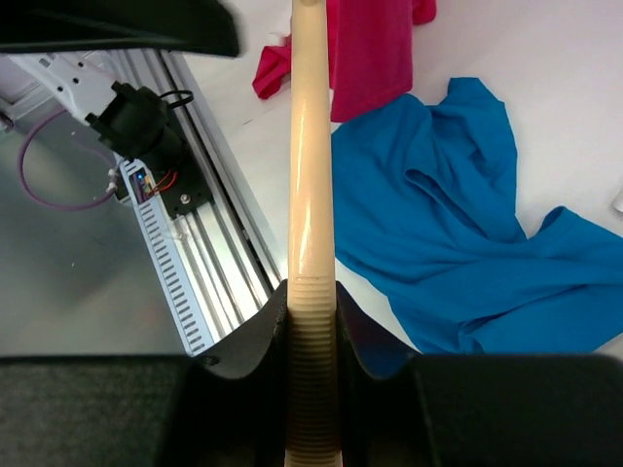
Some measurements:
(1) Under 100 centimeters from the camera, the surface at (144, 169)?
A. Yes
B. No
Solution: A
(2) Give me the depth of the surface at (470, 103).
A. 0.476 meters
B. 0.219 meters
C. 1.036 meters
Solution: A
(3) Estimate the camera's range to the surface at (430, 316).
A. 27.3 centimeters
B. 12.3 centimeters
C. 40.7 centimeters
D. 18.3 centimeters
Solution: C
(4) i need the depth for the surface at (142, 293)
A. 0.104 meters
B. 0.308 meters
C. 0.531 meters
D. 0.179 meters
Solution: C
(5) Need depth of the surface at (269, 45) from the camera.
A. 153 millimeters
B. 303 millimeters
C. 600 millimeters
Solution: C
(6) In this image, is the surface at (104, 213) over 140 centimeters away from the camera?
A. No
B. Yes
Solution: A
